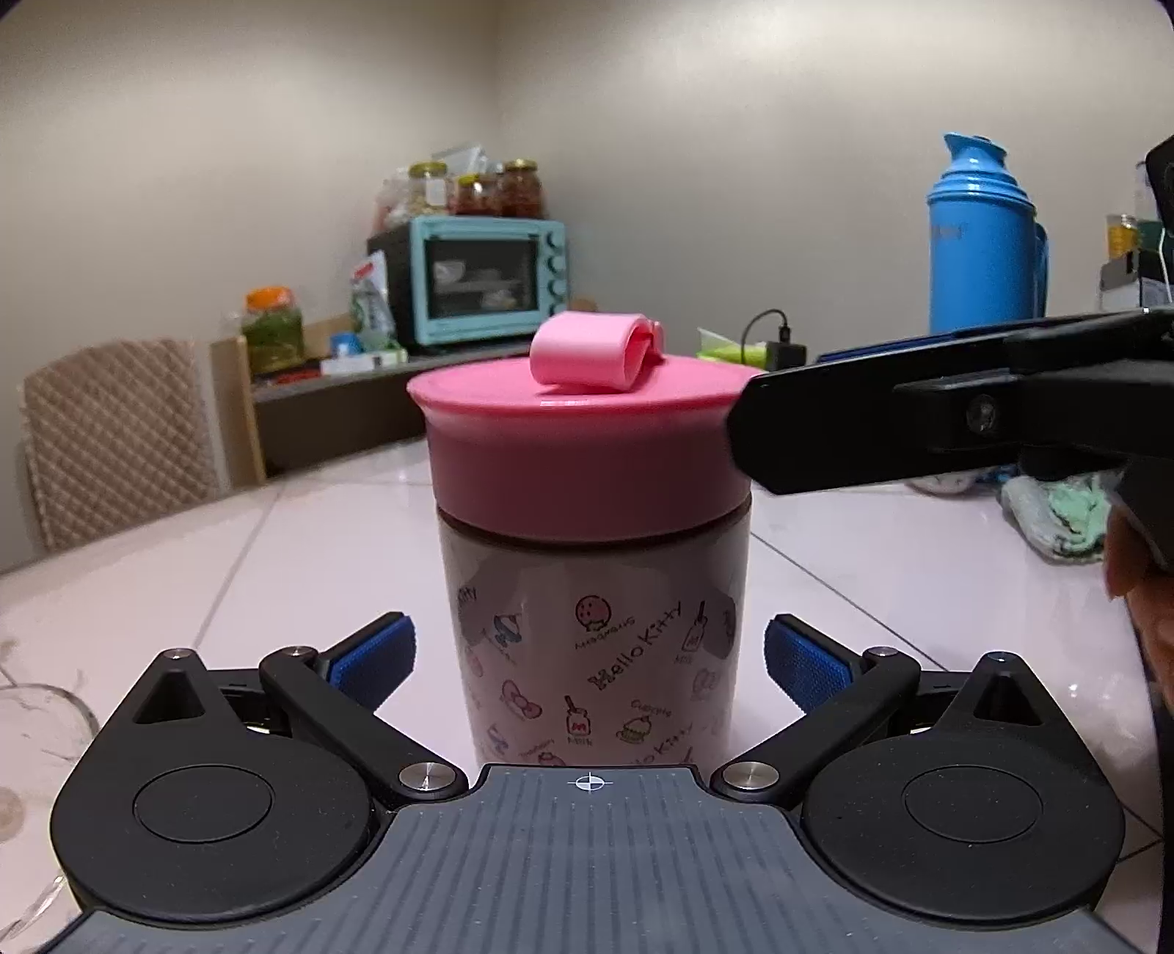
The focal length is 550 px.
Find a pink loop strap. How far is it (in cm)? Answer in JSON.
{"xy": [588, 349], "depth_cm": 11.2}
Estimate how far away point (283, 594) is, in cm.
30.0
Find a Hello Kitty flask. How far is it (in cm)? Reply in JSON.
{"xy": [593, 498], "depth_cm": 10.6}
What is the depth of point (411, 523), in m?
0.405
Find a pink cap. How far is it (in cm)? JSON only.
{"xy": [572, 459], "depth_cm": 10.3}
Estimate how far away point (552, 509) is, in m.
0.107
